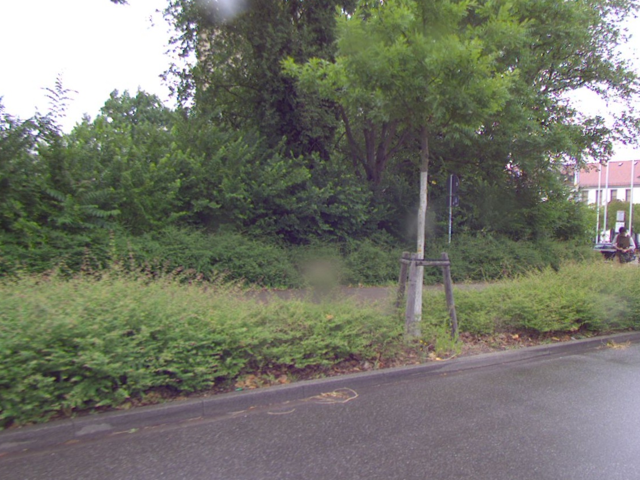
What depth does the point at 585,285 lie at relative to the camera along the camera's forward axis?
9582 millimetres

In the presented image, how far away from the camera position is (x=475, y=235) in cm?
1848

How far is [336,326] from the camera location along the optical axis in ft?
20.3

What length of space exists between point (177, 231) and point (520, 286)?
6698 mm

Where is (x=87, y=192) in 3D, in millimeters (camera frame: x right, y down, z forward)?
(-4363, -861, 10801)

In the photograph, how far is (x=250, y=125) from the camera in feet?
53.9

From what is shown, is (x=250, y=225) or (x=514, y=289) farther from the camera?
(x=250, y=225)

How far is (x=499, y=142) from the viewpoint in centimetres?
2002

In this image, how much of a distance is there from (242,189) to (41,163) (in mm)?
4298

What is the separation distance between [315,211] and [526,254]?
7.74 metres

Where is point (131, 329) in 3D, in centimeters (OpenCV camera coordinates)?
(-159, 73, 485)

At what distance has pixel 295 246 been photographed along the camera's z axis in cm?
1410

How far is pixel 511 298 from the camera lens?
851 cm

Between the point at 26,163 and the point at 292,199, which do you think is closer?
the point at 26,163

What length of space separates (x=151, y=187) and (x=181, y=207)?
3.83 feet

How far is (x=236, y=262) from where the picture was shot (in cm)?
1212

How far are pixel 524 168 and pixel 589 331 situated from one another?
42.3 ft

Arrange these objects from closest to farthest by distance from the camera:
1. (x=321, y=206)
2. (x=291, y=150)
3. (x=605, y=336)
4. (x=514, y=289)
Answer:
(x=605, y=336) < (x=514, y=289) < (x=321, y=206) < (x=291, y=150)

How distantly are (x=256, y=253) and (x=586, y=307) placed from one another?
677cm

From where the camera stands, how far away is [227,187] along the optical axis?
1277 cm

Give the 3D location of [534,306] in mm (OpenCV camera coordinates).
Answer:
(3074, 918, 8121)

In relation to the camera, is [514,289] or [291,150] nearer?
[514,289]

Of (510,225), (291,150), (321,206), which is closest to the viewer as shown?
(321,206)
